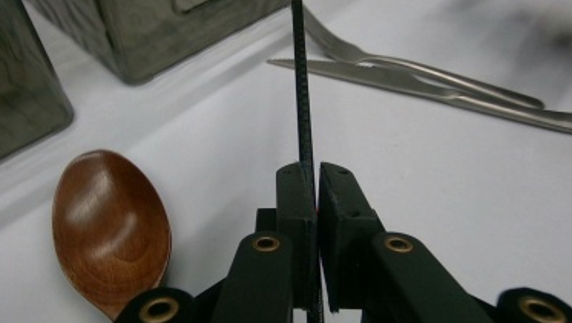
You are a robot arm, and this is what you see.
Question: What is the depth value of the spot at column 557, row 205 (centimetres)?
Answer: 19.1 centimetres

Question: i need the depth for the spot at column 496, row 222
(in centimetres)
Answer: 17.9 centimetres

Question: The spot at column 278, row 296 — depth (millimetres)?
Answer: 56 millimetres

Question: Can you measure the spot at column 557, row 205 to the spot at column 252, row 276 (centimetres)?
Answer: 20.8 centimetres

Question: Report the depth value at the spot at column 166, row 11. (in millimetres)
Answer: 173 millimetres

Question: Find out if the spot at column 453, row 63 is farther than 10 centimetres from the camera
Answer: Yes

